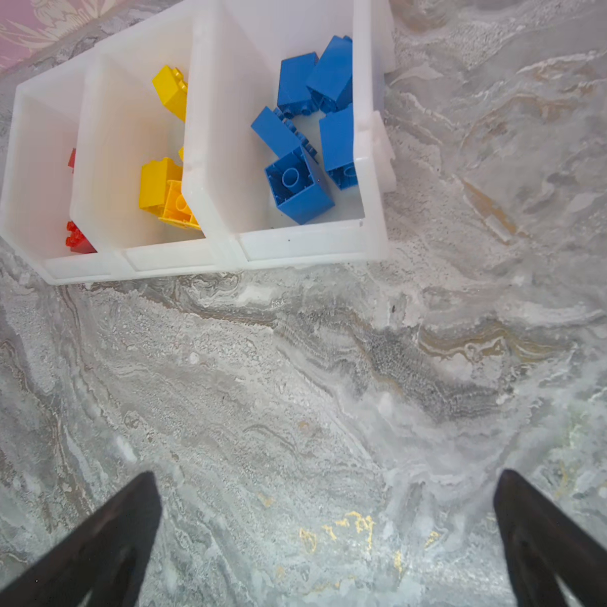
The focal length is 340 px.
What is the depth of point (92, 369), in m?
0.361
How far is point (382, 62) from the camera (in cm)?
24.7
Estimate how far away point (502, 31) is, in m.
0.233
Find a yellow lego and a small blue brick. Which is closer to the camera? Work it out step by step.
Yellow lego: pixel (161, 171), depth ≈ 30.2 cm
Small blue brick: pixel (296, 102), depth ≈ 27.0 cm
Depths: 27.0 < 30.2
Closer: small blue brick
